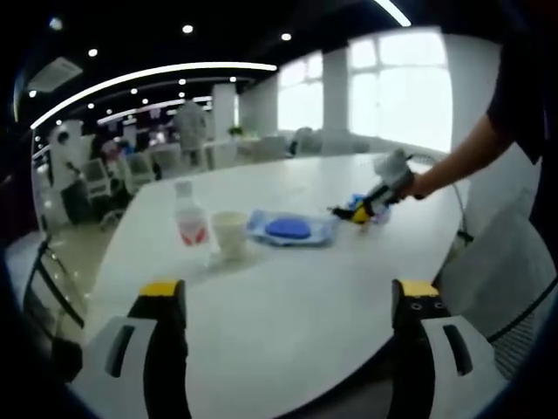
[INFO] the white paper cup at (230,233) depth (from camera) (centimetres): 32.7
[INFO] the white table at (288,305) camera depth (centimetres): 25.7
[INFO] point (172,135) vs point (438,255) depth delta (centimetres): 224.3
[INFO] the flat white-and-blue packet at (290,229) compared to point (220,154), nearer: flat white-and-blue packet at (290,229)
